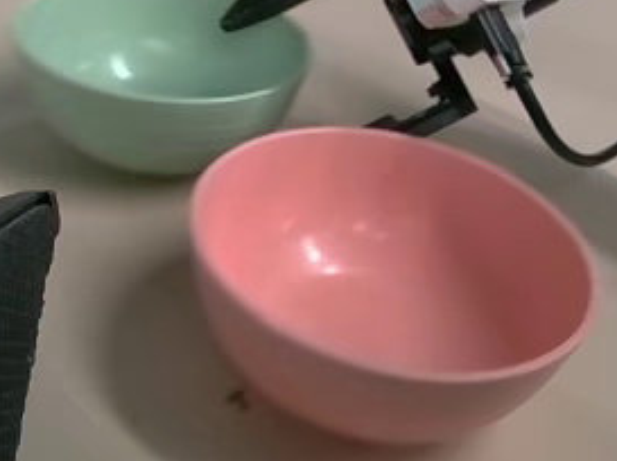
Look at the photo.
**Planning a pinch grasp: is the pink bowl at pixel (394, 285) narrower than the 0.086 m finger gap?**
Nope.

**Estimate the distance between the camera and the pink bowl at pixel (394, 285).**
About 0.349 m.

